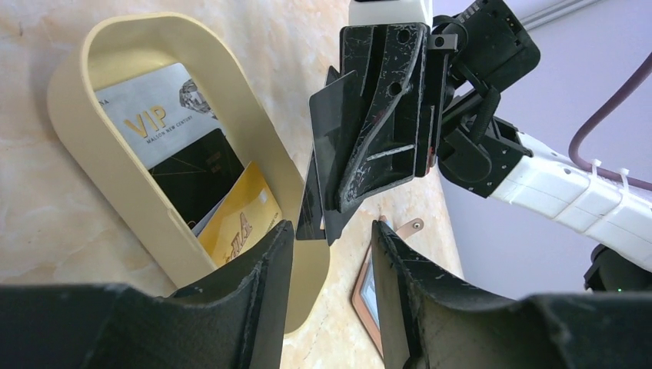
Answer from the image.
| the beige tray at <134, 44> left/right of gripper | Left |
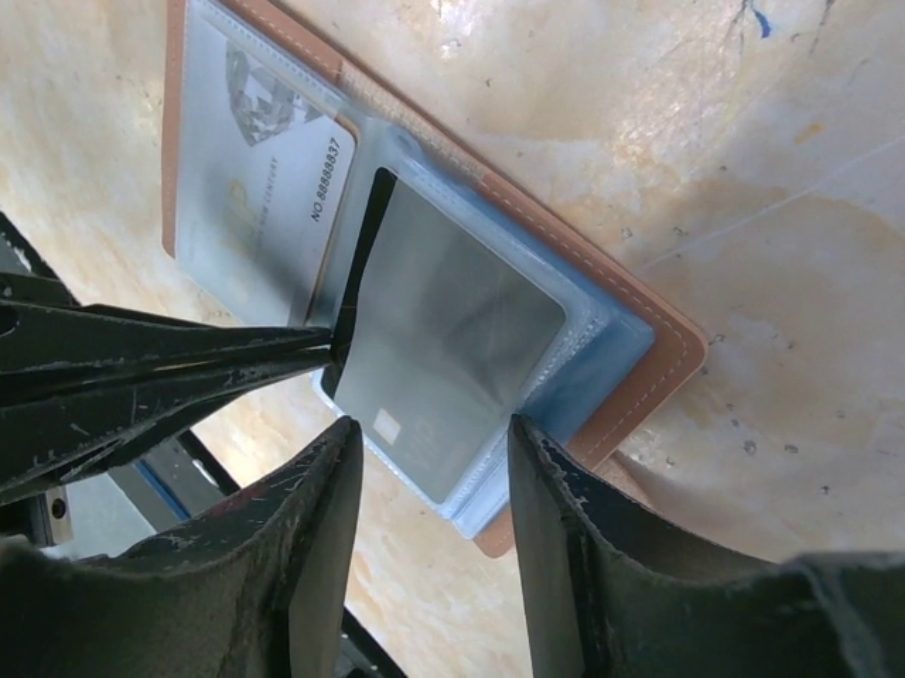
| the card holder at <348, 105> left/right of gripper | Left |
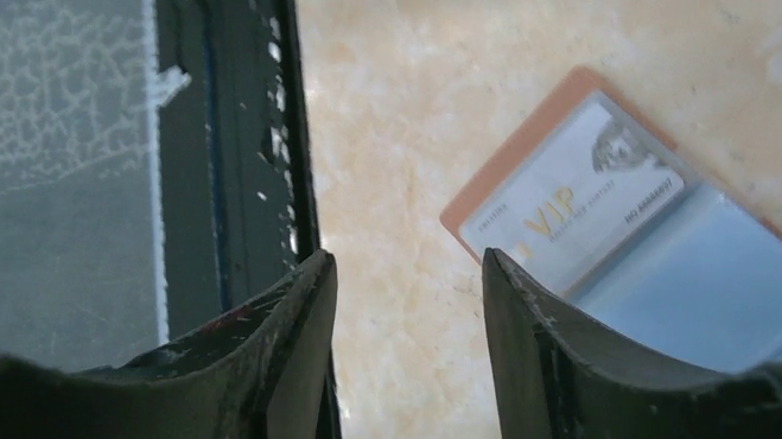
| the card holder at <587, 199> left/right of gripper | Right |
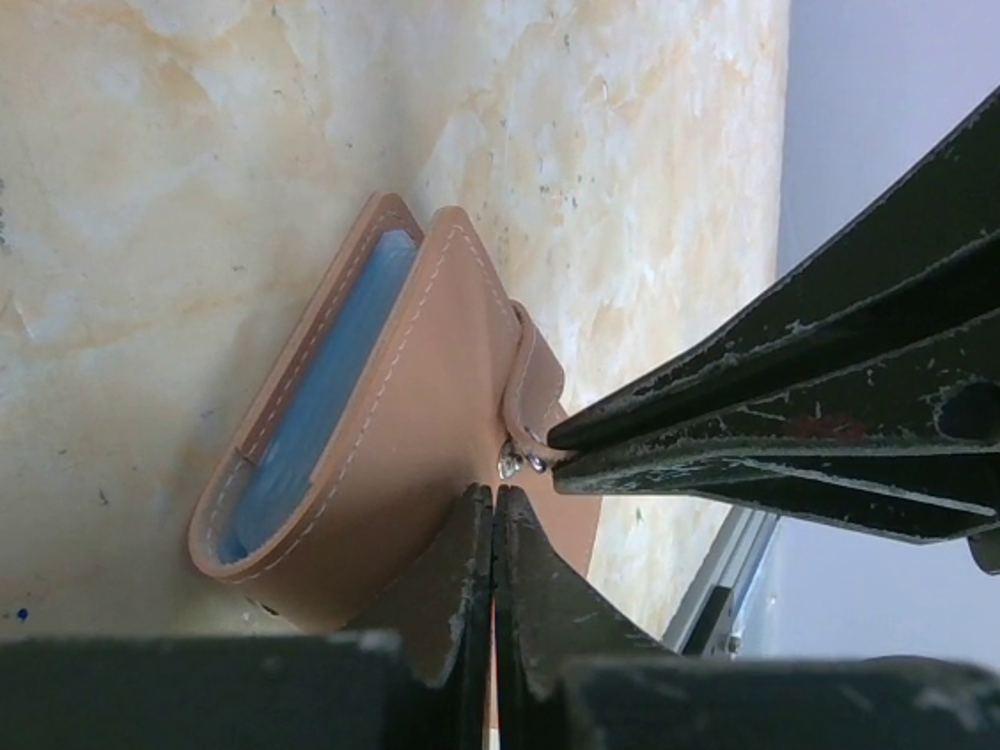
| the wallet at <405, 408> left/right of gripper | Left |
